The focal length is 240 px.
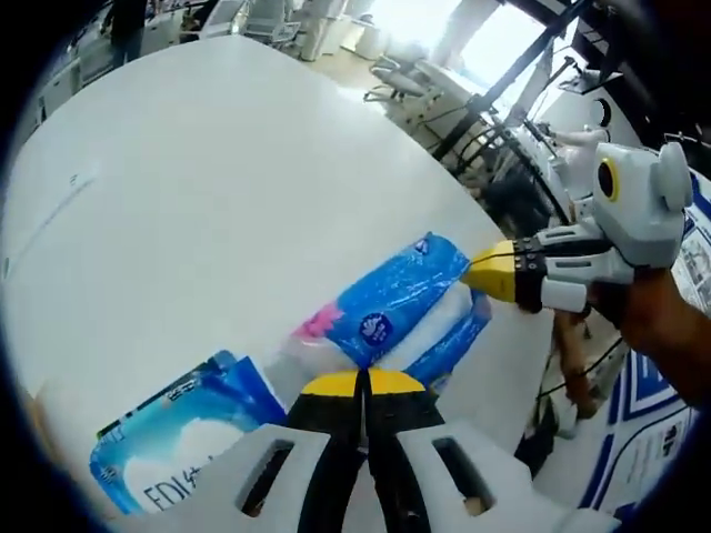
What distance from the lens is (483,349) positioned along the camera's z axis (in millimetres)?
216

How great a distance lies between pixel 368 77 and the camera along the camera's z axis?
8.069 ft

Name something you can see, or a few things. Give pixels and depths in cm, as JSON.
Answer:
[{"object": "white table", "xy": [200, 189], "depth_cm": 16.6}]

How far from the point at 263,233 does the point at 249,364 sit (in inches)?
4.34

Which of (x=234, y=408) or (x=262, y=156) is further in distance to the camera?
(x=262, y=156)

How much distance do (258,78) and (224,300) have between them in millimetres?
389

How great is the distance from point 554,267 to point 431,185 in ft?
0.728

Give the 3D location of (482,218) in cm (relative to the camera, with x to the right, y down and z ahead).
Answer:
(18.3, -7.2, 32.8)

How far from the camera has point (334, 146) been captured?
26.0 cm

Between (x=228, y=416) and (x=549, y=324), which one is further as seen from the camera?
(x=549, y=324)

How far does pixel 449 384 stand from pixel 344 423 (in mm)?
155

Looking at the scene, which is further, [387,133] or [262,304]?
[387,133]

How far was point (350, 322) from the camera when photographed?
12.1cm

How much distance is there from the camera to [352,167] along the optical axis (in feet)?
0.834

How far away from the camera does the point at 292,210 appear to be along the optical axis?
0.197 m

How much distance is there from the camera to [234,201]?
17.7 cm

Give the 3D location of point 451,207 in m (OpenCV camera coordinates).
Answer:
(0.119, -0.079, 0.301)

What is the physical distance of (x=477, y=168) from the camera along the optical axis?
1.699 m
